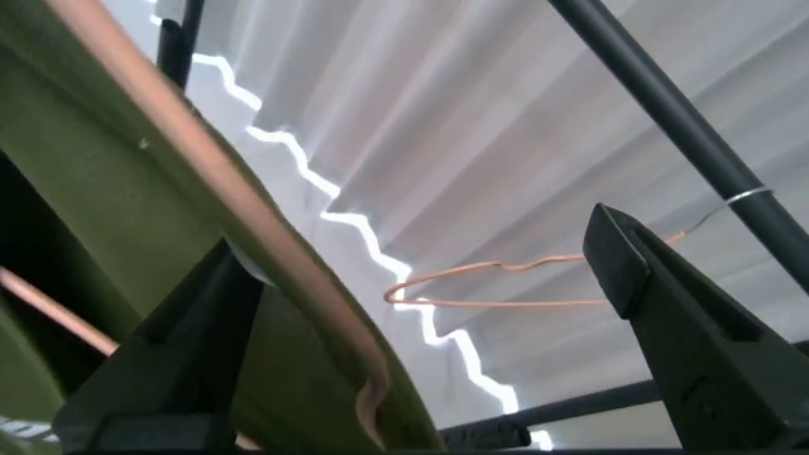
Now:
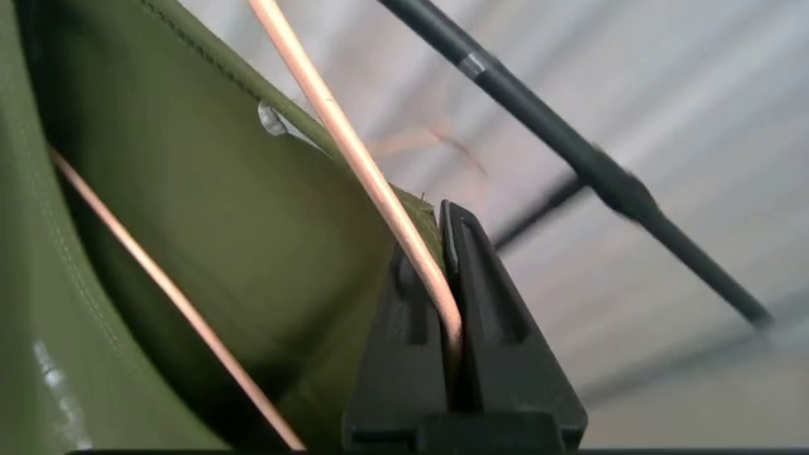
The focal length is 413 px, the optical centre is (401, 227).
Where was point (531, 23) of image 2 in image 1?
[764, 119]
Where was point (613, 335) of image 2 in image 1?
out of view
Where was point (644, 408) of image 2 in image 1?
out of view
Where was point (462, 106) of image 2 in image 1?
[649, 191]
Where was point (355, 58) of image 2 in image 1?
[545, 122]
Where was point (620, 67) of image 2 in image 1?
out of view
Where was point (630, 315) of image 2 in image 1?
out of view
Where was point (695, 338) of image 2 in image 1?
out of view
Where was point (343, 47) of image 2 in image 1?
[535, 109]
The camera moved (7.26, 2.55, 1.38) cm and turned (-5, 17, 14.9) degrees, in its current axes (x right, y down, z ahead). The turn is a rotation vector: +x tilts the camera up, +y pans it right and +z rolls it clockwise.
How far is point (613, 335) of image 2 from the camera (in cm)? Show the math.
In image 1: out of view, so can't triangulate
Depth by eye ≈ 135.4 cm
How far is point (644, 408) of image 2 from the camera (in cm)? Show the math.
In image 1: out of view, so can't triangulate
Depth by eye ≈ 120.1 cm
